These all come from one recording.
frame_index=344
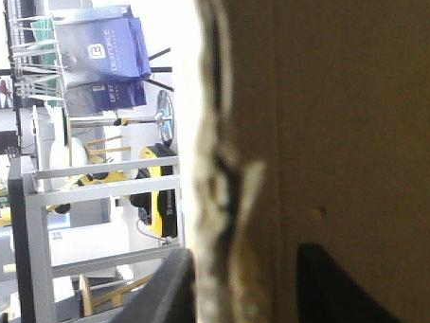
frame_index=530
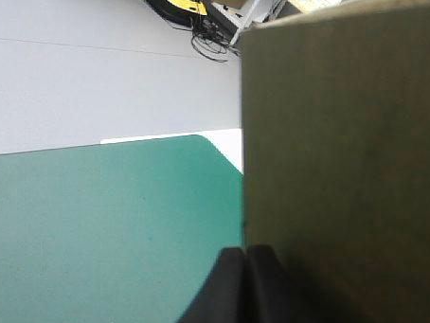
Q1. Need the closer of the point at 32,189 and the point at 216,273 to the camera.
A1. the point at 216,273

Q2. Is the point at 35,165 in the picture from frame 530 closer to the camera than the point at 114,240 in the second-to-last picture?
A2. yes

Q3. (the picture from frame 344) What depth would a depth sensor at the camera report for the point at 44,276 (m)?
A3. approximately 2.40 m

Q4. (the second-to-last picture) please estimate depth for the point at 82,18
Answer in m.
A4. approximately 2.94 m

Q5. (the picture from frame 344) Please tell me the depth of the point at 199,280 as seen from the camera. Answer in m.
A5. approximately 0.11 m

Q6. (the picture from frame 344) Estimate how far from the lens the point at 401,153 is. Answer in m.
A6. approximately 0.11 m

